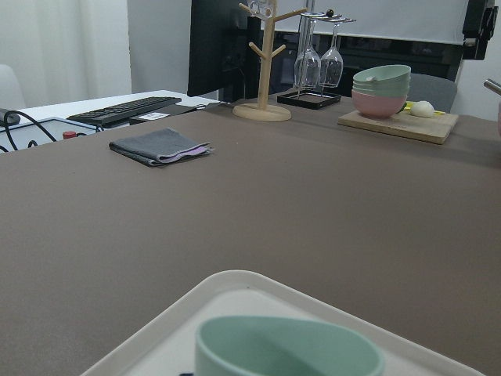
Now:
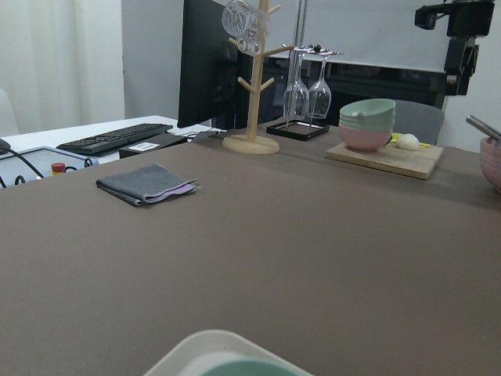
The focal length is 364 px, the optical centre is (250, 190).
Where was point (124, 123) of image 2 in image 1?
[132, 97]
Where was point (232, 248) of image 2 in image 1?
[249, 203]
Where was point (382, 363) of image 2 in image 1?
[405, 303]
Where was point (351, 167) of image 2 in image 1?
[364, 132]
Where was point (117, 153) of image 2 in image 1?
[126, 123]
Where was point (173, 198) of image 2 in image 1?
[187, 159]
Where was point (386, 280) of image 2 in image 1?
[405, 232]
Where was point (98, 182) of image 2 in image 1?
[111, 144]
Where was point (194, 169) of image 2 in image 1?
[206, 134]
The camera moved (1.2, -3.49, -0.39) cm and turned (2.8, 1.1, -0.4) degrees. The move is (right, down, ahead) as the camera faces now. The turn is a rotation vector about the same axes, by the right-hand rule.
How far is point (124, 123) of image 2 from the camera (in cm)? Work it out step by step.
In image 1: (132, 97)
Lens distortion: small
Corrected for the turn = (132, 97) rotated by (-2.8, -1.1, 0.4) degrees = (126, 114)
Disparity in y = 114 - 123 = -9 px, too small to triangulate
Estimated depth: about 152.6 cm
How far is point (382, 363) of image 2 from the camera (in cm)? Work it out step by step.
In image 1: (405, 303)
Lens distortion: small
Corrected for the turn = (405, 303) rotated by (-2.8, -1.1, 0.4) degrees = (398, 323)
Disparity in y = 323 - 363 = -40 px
Pixels from centre = 323 - 190 = 133 px
Depth = (focal length * move down - pixels from centre * move ahead) / disparity = (364 * (-3.49) - 133 * (-0.39)) / (-40) = (-1270.36 - (-51.87)) / (-40) = -1218.49 / (-40) = 30.5 cm
